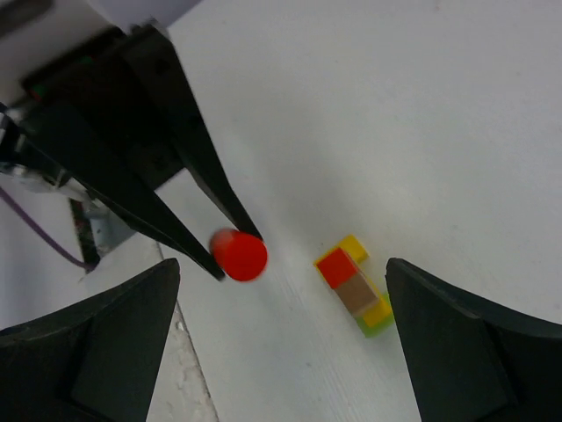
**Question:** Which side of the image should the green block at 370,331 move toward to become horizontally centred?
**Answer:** left

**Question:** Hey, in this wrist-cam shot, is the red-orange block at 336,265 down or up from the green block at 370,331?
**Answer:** up

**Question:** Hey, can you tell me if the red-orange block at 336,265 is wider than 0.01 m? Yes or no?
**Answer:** yes

